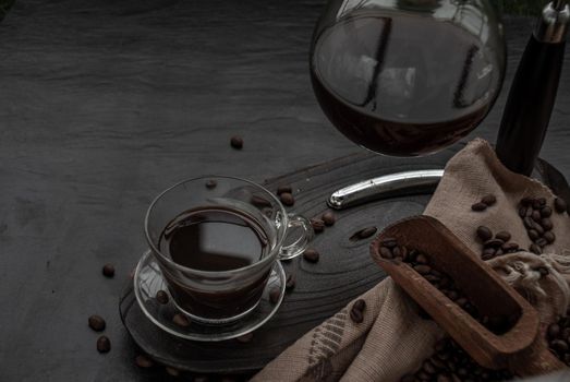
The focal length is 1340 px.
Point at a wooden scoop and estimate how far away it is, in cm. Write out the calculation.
Location: (477, 290)
Endpoints: (388, 227), (549, 371)
Span in the image = sqrt((549 - 388)^2 + (371 - 227)^2) = 216 px
Real span ≈ 13.2 cm
Depth = focal length * real span / span in the image = 1340 * 13.2 / 216 = 81.9 cm
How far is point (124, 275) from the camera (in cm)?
89.3
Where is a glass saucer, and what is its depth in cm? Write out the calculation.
Location: (196, 329)
Endpoints: (136, 297), (274, 313)
Span in the image = sqrt((274 - 136)^2 + (313 - 297)^2) = 139 px
Real span ≈ 8.8 cm
Depth = focal length * real span / span in the image = 1340 * 8.8 / 139 = 84.8 cm
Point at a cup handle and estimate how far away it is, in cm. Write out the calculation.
Location: (298, 240)
Endpoints: (289, 259), (304, 217)
Span in the image = sqrt((304 - 289)^2 + (259 - 217)^2) = 45 px
Real span ≈ 2.9 cm
Depth = focal length * real span / span in the image = 1340 * 2.9 / 45 = 86.4 cm
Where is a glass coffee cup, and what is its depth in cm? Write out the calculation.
Location: (221, 243)
Endpoints: (156, 259), (308, 222)
Span in the image = sqrt((308 - 156)^2 + (259 - 222)^2) = 156 px
Real span ≈ 10.0 cm
Depth = focal length * real span / span in the image = 1340 * 10.0 / 156 = 85.9 cm
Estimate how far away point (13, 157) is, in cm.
97.1
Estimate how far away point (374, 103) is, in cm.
78.3
